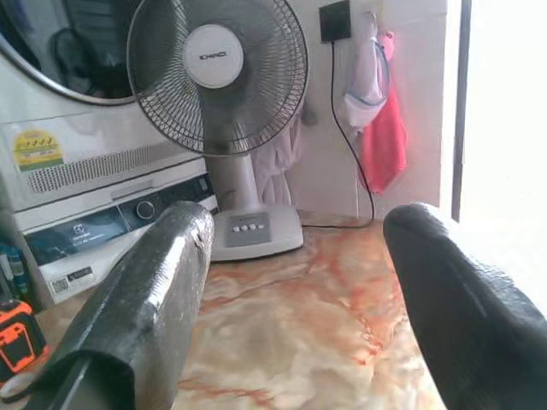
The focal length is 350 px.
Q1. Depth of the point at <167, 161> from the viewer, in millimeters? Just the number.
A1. 984

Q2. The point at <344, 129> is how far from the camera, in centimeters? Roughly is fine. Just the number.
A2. 89

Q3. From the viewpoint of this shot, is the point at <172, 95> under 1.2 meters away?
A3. yes

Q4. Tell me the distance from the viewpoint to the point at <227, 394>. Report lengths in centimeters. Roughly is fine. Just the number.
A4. 40

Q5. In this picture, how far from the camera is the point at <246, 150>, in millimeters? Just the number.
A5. 711

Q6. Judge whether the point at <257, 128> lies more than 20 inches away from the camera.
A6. yes

